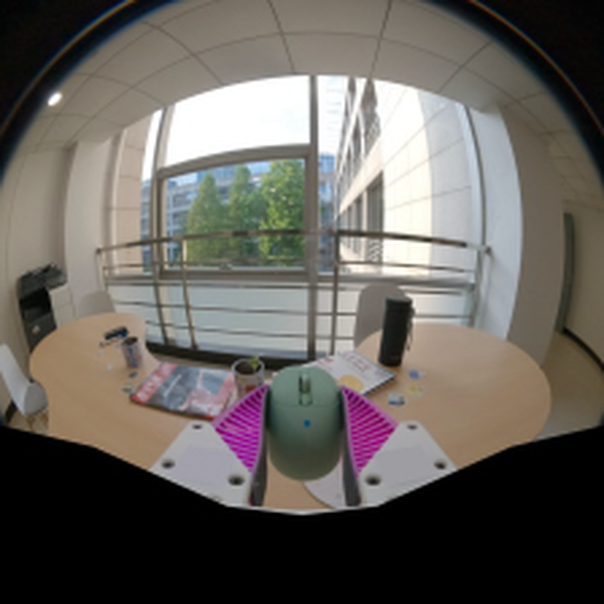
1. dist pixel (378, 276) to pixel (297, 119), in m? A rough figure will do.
1.52
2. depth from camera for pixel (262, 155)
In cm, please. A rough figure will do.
166
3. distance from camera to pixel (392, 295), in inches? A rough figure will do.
54
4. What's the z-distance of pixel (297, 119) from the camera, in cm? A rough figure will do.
156
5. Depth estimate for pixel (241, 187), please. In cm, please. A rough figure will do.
176
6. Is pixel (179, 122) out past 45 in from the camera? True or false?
True.
